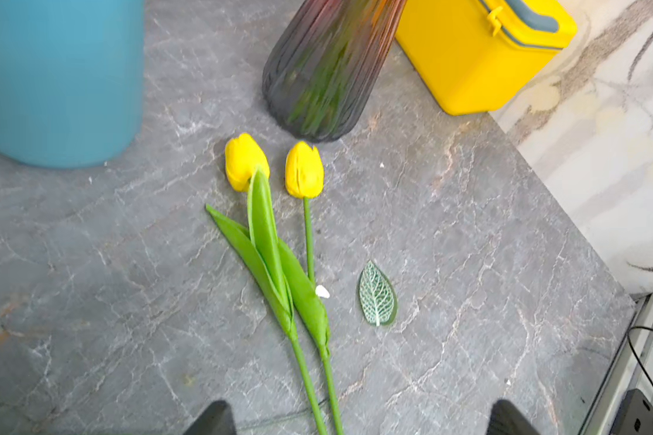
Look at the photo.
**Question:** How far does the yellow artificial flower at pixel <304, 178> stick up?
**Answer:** about 3.4 cm

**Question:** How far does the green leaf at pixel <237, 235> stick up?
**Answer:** about 1.9 cm

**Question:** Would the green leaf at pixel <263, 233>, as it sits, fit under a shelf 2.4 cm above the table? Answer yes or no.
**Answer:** no

